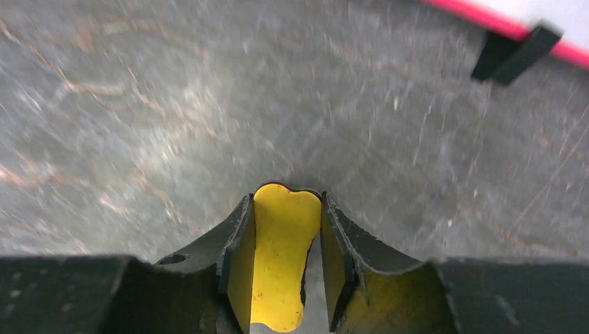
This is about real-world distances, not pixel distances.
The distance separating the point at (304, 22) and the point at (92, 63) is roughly 122 millimeters.
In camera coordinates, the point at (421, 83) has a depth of 173 millimeters.
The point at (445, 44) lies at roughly 171 millimeters from the camera.
